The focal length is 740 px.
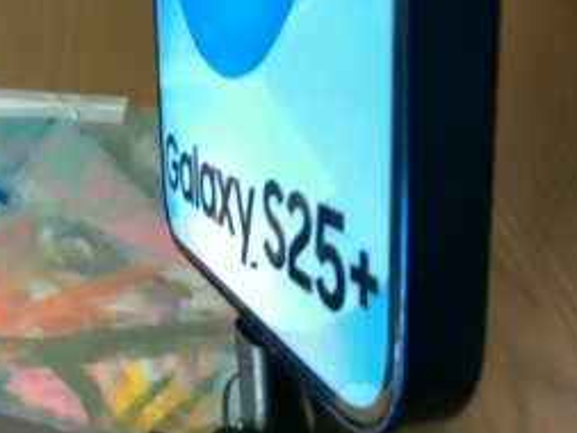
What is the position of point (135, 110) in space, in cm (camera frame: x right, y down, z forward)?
(-19.4, -13.4, 92.7)

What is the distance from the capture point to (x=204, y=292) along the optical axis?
117.6 centimetres

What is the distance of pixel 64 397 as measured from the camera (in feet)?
4.191

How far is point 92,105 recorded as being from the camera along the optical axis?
896 mm

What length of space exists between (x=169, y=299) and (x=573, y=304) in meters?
0.904

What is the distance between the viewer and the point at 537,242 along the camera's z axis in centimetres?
35.4

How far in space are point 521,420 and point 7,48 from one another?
0.691 meters

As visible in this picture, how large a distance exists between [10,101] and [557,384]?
0.728 metres

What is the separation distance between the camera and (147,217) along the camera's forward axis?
3.450ft

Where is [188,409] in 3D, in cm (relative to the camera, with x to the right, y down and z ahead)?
(-18.7, 35.4, 136.3)

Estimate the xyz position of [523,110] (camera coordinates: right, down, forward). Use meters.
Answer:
(0.113, -0.052, 0.364)

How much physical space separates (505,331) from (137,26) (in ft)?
1.998

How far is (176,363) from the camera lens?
1.277m

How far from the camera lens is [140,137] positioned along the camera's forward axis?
0.958 meters

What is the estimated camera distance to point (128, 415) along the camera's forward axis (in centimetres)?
134.6

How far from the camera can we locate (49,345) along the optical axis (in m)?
1.184
